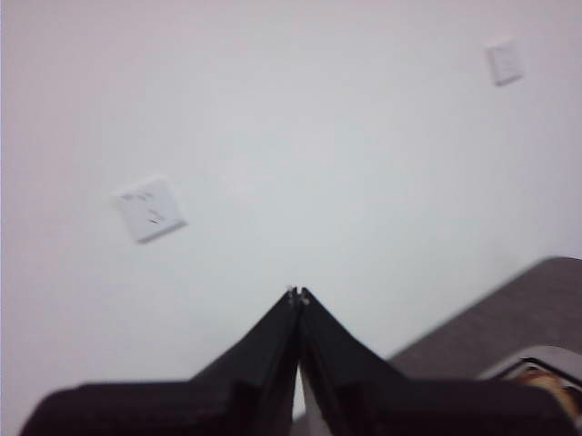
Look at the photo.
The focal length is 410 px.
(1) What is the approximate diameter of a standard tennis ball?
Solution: Approximately 6.7 centimetres
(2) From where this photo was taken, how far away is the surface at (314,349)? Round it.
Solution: 0.09 m, roughly.
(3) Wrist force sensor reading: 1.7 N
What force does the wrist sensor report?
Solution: The wrist sensor reports a force of 1.7 N.
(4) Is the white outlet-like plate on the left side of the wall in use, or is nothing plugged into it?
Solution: Nothing is plugged into the outlet-like plate.
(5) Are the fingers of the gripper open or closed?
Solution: They appear closed.
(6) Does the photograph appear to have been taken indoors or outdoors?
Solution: The photograph appears to have been taken indoors.
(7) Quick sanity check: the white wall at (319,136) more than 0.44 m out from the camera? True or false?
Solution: true
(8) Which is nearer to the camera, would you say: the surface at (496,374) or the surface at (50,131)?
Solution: The nearer one is the surface at (496,374).
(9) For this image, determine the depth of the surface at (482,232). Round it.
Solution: Roughly 0.98 m.
